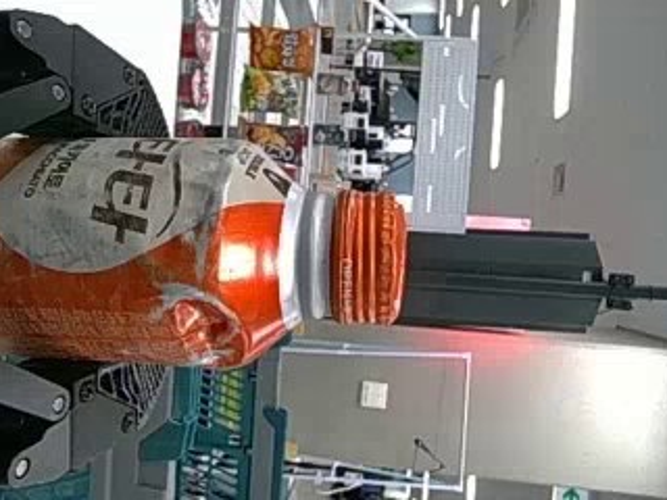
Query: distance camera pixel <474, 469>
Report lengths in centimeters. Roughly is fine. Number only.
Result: 215
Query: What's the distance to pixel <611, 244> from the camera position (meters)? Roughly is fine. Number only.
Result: 2.94
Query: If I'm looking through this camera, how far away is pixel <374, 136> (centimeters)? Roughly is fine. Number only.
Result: 658
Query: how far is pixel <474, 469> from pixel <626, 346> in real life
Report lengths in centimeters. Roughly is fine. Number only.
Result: 92
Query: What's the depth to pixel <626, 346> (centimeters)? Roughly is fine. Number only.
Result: 209
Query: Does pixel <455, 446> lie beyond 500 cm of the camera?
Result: No.
